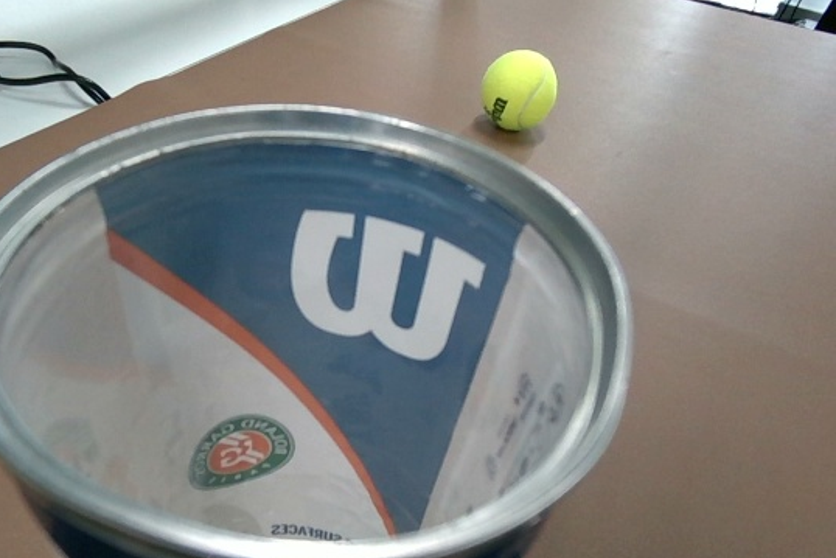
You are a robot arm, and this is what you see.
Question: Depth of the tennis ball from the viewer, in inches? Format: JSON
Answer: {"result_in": 20.7}

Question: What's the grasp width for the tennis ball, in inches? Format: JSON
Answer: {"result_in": 2.5}

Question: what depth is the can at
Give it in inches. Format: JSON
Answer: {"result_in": 5.5}

